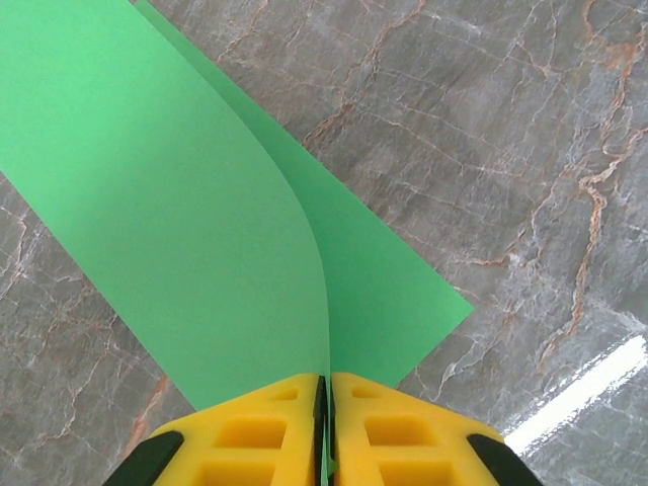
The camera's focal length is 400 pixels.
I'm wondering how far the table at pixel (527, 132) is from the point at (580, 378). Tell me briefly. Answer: Going straight from the point at (580, 378) to the table at pixel (527, 132) covers 8.3 centimetres.
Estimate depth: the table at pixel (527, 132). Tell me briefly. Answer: Measured from the camera, the table at pixel (527, 132) is 13.8 centimetres away.
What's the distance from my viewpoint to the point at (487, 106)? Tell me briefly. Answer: The distance from the camera to the point at (487, 106) is 14.1 centimetres.
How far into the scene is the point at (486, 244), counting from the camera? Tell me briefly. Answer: The depth of the point at (486, 244) is 13.6 centimetres.
